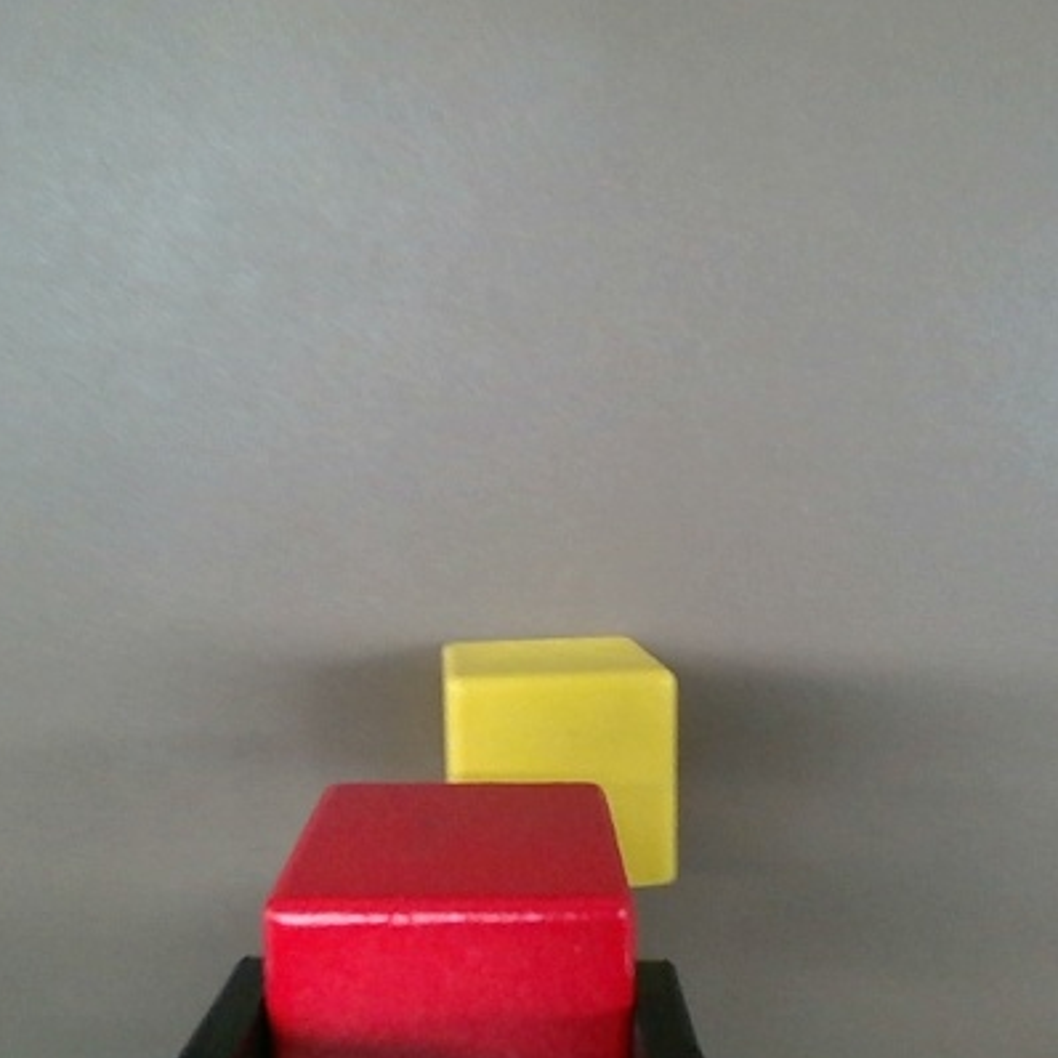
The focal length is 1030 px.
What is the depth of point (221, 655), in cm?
26.3
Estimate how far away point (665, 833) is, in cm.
22.9
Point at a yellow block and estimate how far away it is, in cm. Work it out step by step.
Location: (564, 748)
Edge pixels: (445, 761), (679, 761)
Size in pixels = 679 - 445 = 234 px
Actual size ~ 5.1 cm
Distance = focal length * actual size / size in pixels = 1030 * 5.1 / 234 = 22.4 cm
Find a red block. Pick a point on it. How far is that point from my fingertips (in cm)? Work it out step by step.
Where the fingertips would meet: at (454, 1015), depth ~ 16.4 cm
Red block: at (450, 1000), depth ~ 13.7 cm
Ahead = object depth - fingertip depth = 13.7 - 16.4 = -2.7 cm
Right of the fingertips ~ 0.1 cm
Down from the fingertips ~ -1.2 cm
Straight-line distance = sqrt(ahead**2 + right**2 + down**2) = sqrt((-2.7)**2 + 0.1**2 + (-1.2)**2) = 3.0 cm
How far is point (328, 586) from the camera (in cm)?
26.2
